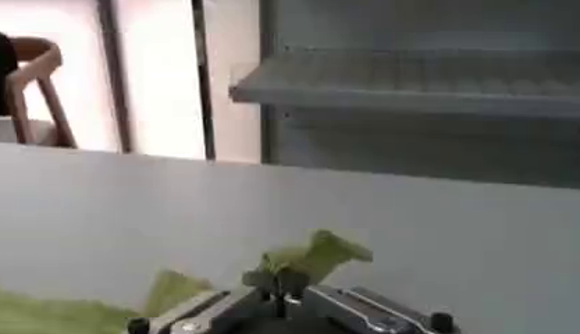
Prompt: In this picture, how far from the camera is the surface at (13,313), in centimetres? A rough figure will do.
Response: 28 cm

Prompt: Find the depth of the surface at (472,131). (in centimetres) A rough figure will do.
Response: 130 cm

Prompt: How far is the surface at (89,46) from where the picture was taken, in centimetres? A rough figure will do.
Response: 180 cm

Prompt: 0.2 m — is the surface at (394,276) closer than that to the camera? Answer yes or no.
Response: no

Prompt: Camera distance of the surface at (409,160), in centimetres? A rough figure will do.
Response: 138 cm

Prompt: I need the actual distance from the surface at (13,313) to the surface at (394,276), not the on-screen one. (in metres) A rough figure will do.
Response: 0.25 m

